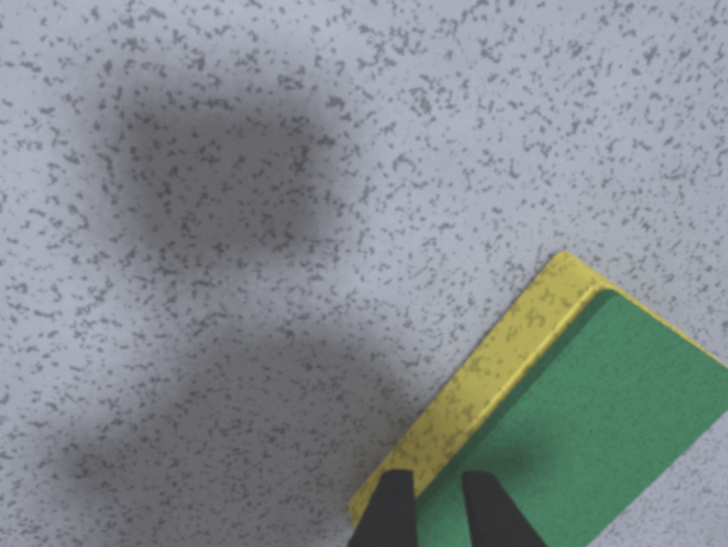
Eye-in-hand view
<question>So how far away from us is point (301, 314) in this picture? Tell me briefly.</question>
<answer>The estimated depth of point (301, 314) from the camera is 14.4 cm.</answer>
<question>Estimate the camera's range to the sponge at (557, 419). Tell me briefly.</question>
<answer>The camera sees the sponge at (557, 419) at a depth of 14.6 cm.</answer>
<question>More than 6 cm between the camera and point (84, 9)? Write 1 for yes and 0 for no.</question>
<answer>1</answer>
